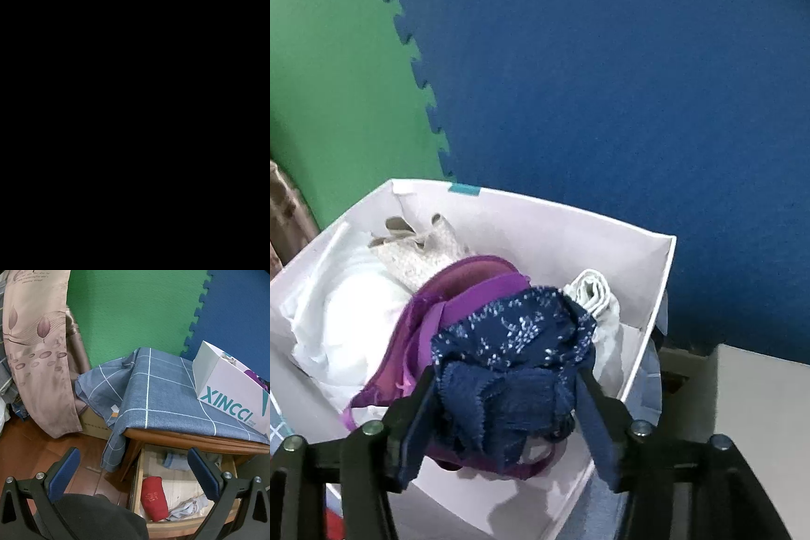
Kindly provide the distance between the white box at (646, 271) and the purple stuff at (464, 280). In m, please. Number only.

0.131

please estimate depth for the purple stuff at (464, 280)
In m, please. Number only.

0.176

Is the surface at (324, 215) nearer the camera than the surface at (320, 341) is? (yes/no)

no

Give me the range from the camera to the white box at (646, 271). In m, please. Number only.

0.206

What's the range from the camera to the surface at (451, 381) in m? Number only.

0.097

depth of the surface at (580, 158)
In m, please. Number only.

0.333

